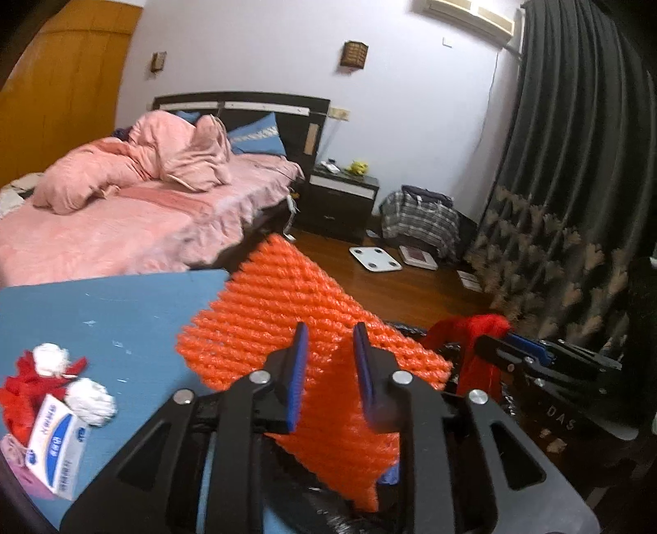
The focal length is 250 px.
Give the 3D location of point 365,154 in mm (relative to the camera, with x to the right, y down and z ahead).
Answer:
(287, -941, 1897)

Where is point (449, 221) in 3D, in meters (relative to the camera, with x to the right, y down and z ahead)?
(0.935, -0.382, 1.803)

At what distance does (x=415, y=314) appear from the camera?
4.266 feet

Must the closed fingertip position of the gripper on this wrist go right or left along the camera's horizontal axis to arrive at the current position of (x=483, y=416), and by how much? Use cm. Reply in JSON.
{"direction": "right", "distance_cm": 4.4}

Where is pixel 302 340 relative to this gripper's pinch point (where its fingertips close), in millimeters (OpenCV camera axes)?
(-12, -5, -25)

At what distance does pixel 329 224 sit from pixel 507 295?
1.312 meters

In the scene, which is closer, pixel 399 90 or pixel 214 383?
pixel 214 383

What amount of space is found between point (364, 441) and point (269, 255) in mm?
115

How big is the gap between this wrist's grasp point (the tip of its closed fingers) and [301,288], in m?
0.030

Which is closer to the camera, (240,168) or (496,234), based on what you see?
(240,168)

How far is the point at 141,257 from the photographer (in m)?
0.525

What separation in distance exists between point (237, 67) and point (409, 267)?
7.554 feet

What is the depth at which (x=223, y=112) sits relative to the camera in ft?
5.884

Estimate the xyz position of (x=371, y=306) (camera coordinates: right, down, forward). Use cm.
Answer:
(21.2, 18.5, 127.8)

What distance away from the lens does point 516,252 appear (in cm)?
127.1

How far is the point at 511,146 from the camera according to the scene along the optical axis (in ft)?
4.421

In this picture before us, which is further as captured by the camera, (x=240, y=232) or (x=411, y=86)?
(x=411, y=86)

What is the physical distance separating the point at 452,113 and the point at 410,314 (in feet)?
5.473

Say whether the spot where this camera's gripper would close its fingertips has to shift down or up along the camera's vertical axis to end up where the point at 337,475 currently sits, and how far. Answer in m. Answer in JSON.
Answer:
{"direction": "down", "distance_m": 0.067}

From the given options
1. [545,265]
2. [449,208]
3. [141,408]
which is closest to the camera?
[141,408]

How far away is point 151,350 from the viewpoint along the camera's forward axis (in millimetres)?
239

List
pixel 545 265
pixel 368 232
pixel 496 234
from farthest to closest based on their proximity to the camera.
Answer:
pixel 368 232
pixel 496 234
pixel 545 265

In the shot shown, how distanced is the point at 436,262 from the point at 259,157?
5.083ft

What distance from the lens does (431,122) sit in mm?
1686

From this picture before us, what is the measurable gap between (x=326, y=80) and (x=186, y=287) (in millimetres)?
2048

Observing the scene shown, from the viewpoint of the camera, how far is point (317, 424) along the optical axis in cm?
10.6

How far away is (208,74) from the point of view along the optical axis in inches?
65.54
